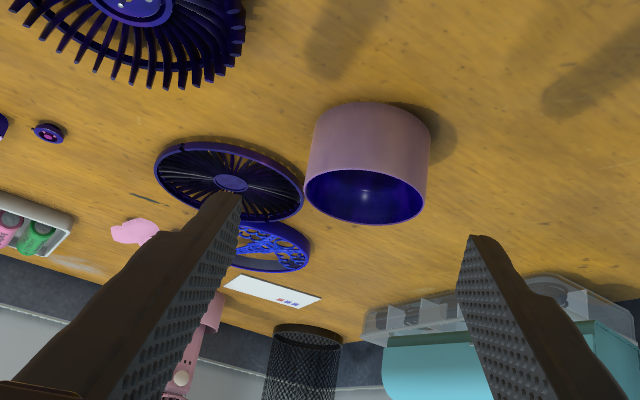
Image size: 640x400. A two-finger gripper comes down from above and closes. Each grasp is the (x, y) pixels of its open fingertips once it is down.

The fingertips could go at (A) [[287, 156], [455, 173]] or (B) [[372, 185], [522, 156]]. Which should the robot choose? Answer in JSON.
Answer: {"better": "A", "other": "finger_hits_object"}

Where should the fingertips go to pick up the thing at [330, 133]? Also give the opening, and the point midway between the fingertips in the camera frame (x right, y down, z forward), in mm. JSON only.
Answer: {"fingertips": [[290, 139], [452, 160]], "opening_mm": 78, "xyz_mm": [24, -24, 269]}

